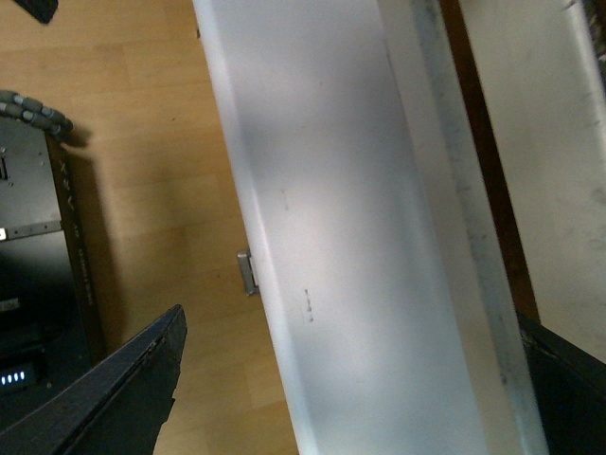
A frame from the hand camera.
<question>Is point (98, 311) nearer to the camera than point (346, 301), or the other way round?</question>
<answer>point (346, 301)</answer>
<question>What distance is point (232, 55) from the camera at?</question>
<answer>approximately 24.9 centimeters</answer>
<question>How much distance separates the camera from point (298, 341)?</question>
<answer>approximately 23.8 centimeters</answer>
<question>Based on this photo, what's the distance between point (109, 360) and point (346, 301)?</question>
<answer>approximately 18.7 centimeters</answer>
